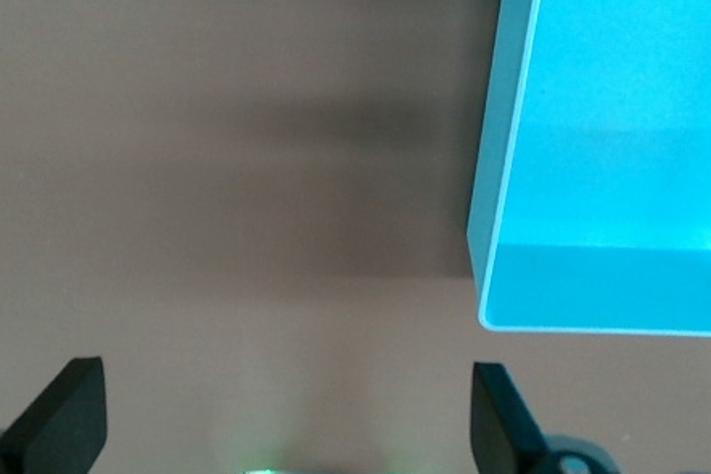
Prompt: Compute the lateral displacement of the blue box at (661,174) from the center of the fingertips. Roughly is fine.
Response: Close to 28 centimetres to the right.

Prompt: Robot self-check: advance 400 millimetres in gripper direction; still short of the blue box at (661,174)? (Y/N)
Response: N.

